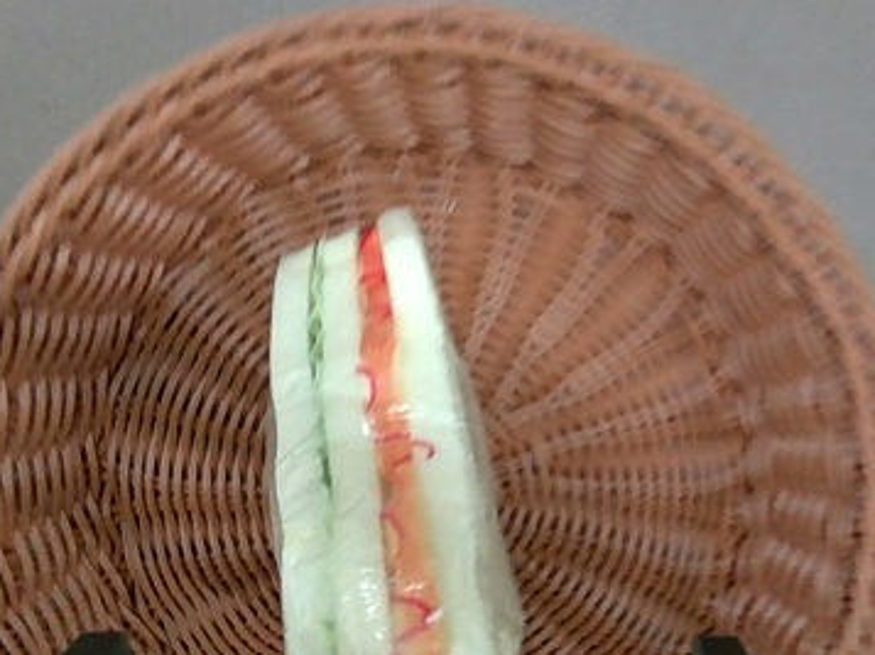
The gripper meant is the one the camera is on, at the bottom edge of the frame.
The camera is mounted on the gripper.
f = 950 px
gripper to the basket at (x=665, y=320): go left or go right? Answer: right
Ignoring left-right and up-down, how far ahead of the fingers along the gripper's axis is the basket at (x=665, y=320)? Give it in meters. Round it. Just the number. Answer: 0.16
